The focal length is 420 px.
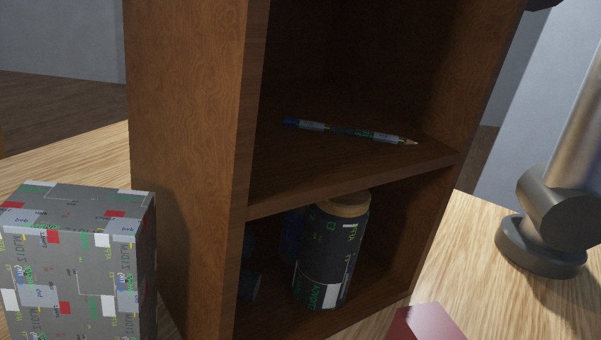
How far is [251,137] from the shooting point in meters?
0.266

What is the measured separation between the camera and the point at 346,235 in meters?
0.424

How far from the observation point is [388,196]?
537mm

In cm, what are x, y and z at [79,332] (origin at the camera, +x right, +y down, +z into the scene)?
(-18.4, 13.5, 34.5)

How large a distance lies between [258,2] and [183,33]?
0.096 metres

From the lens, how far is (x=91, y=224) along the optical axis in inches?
11.95

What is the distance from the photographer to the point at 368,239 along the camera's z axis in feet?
1.909

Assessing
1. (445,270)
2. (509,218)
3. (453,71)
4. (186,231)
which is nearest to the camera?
(186,231)

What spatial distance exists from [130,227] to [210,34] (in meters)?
0.153

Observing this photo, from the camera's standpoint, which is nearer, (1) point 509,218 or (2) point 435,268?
(2) point 435,268

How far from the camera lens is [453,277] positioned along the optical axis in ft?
1.949

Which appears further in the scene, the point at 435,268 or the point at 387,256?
the point at 435,268

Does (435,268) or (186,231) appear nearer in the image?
(186,231)

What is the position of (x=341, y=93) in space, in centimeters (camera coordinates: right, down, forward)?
(5.5, -10.2, 55.4)

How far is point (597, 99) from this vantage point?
0.534m

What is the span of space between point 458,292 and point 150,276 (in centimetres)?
40.9

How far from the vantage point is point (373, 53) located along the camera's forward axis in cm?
51.5

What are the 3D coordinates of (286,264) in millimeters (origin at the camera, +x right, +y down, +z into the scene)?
(-18, 124, 543)

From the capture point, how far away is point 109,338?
1.149ft

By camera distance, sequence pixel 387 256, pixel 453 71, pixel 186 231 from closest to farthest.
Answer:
pixel 186 231
pixel 453 71
pixel 387 256

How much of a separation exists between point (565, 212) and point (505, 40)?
0.322 m

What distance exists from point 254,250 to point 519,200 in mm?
442

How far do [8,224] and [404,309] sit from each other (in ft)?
1.221
